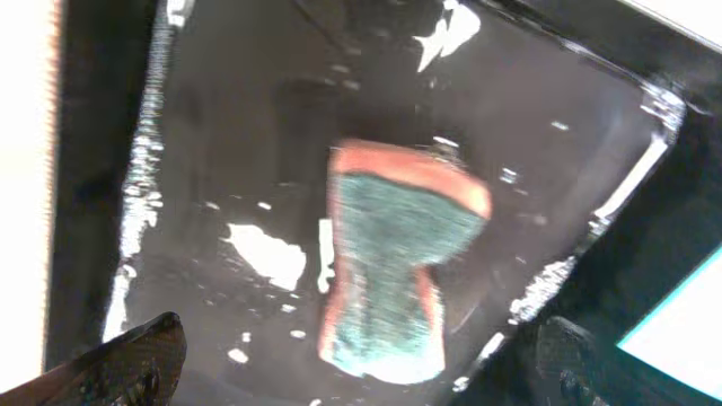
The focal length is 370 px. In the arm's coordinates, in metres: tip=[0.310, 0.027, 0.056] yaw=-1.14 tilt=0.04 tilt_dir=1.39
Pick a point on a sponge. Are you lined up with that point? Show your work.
Sponge: pixel (401, 271)
Going straight down, the gripper lands at: (363, 257)
Offset right in the image ≈ 0.013 m
Offset up in the image ≈ -0.004 m
Image right, in the arm's axes = (cos(yaw), sin(yaw)) = (cos(-1.14), sin(-1.14)) = (0.418, -0.909)
Image up, in the arm's axes = (-sin(yaw), cos(yaw)) = (0.909, 0.418)
Move = offset right × image right + offset up × image up = 0.013 × (0.418, -0.909) + (-0.004) × (0.909, 0.418) = (0.002, -0.013) m
Target = tip + move = (0.310, 0.027) + (0.002, -0.013) = (0.312, 0.014) m
Distance to move = √(0.002² + (-0.013)²) = 0.013 m
Lined up (within 0.02 m)? 0.013 < 0.02, so yes
